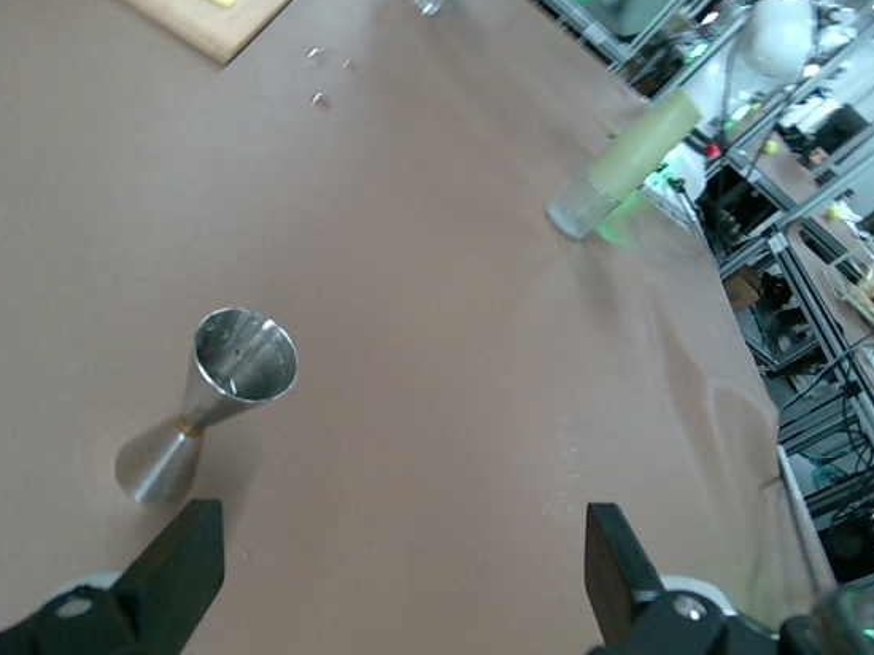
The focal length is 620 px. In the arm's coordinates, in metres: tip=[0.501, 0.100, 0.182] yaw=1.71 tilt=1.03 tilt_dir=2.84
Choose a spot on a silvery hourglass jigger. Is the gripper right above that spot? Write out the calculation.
Silvery hourglass jigger: pixel (215, 404)
Going straight down, the gripper lands: below the image
Offset right in the image ≈ -0.037 m
Offset up in the image ≈ 0.076 m
Image right, in the arm's axes = (cos(yaw), sin(yaw)) = (cos(1.71), sin(1.71)) = (-0.139, 0.990)
Image up, in the arm's axes = (-sin(yaw), cos(yaw)) = (-0.990, -0.139)
Move = offset right × image right + offset up × image up = -0.037 × (-0.139, 0.990) + 0.076 × (-0.990, -0.139) = (-0.070, -0.047) m
New position = tip + move = (0.501, 0.100) + (-0.070, -0.047) = (0.431, 0.053) m
Length of the move = √((-0.070)² + (-0.047)²) = 0.084 m
Lined up (within 0.02 m)? 0.084 ≥ 0.02, so no
